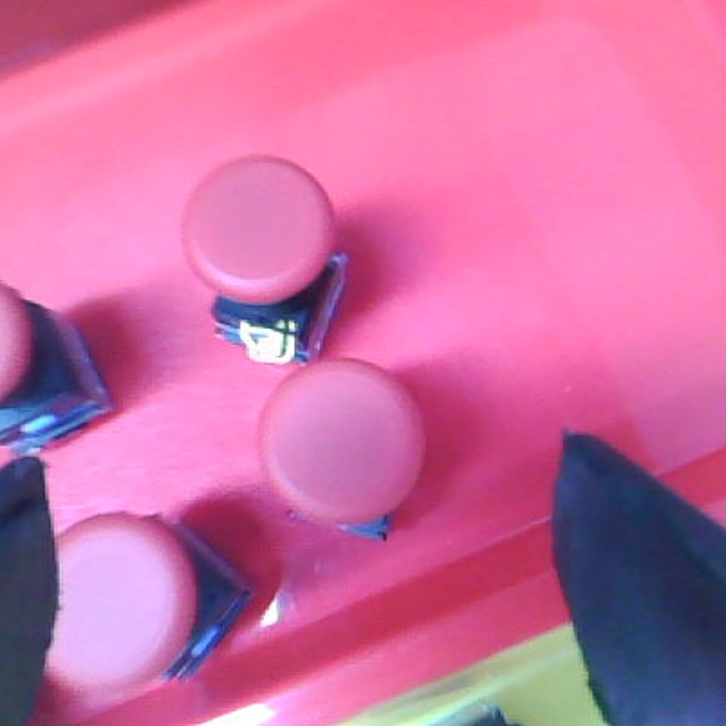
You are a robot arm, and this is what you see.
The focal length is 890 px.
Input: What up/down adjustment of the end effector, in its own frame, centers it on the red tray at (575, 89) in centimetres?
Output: up by 2.3
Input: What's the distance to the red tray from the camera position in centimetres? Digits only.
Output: 30.2
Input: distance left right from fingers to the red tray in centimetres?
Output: right by 9.0
